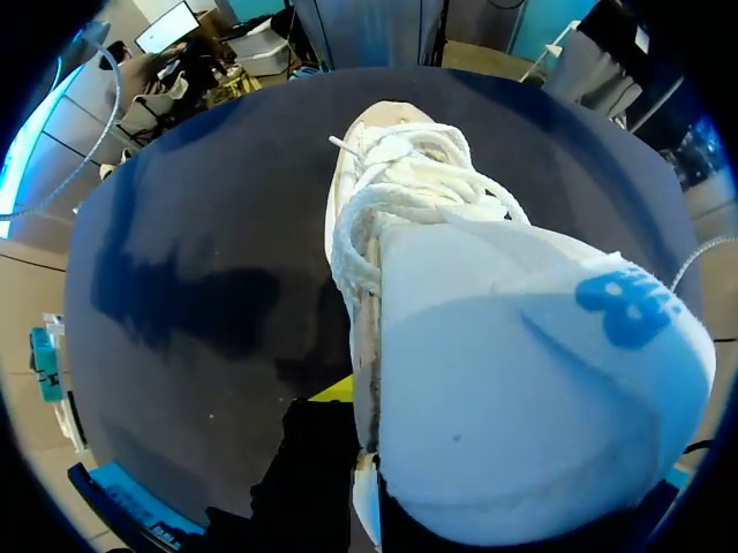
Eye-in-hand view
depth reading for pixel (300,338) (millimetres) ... 179
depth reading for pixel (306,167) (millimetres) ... 199
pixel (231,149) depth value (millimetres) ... 214
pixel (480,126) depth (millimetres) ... 190
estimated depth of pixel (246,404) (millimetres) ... 176
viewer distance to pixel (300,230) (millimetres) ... 191
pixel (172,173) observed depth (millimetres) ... 224
